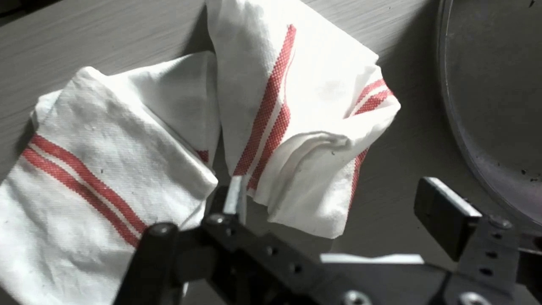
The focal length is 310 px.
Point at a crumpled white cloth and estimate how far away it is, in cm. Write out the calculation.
Location: (292, 123)
Endpoints: (222, 125), (398, 101)
Span in pixels = √((398 - 222)² + (125 - 101)²) = 178 px
Physical span ≈ 13.4 cm
Distance = focal length × physical span / span in pixels = 310 × 13.4 / 178 = 23.3 cm
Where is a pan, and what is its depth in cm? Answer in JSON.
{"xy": [495, 101], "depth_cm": 27.4}
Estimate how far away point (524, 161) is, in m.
0.282
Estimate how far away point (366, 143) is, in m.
0.209
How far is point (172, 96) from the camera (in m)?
0.258
